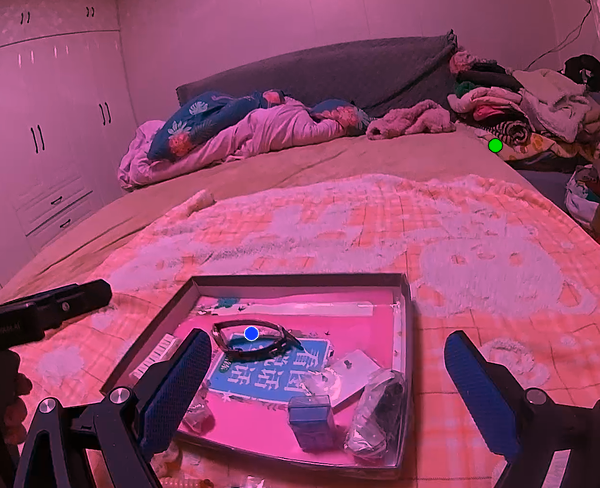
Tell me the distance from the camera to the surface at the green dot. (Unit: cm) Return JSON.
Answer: {"answer_cm": 115.8}
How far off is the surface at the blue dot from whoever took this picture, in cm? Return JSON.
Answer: {"answer_cm": 33.8}
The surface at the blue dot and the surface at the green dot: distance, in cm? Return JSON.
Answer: {"answer_cm": 142.0}
